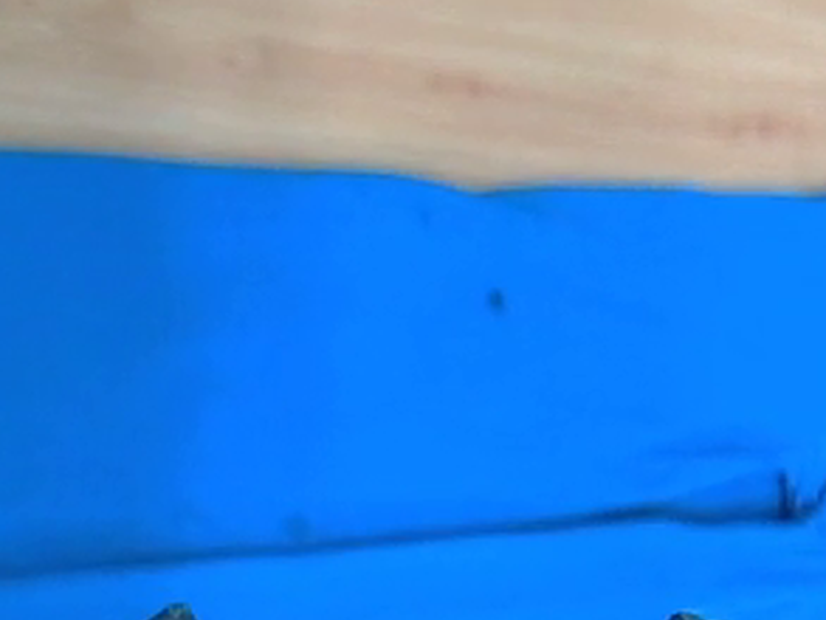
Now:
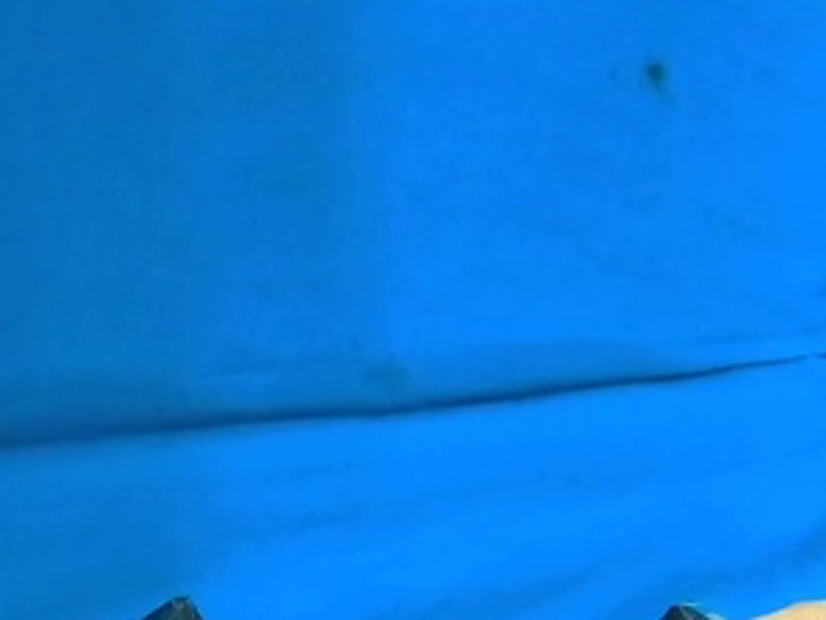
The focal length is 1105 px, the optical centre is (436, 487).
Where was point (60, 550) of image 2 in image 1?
out of view
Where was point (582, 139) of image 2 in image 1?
[441, 349]
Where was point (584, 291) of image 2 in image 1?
[451, 460]
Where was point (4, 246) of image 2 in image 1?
[13, 438]
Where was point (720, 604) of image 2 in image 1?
out of view
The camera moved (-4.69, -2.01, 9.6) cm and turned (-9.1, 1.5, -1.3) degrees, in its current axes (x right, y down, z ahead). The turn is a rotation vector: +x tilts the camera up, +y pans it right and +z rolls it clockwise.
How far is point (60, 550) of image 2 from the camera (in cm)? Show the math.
Same point in image 1: out of view, so can't triangulate
Depth: about 26.6 cm
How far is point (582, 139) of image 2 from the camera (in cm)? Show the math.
Same point in image 1: (441, 349)
Lens distortion: small
Without the rotation = (441, 349) rotated by (9.1, -1.5, 1.3) degrees = (417, 165)
Parallax in x = 417 - 582 = -165 px
Pixels from centre = 417 - 436 = -19 px
Depth = (focal length * move right - pixels from centre * move ahead) / parallax = (1105 * (-4.69) - (-19) * 9.6) / (-165) = (-5182.45 - (-182.4)) / (-165) = -5000.05 / (-165) = 30.3 cm
